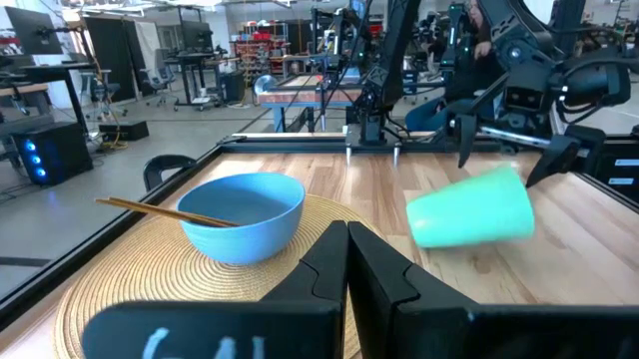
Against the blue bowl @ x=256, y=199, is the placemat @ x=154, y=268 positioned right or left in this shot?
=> Left.
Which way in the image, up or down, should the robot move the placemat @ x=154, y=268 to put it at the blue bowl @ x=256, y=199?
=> Up.
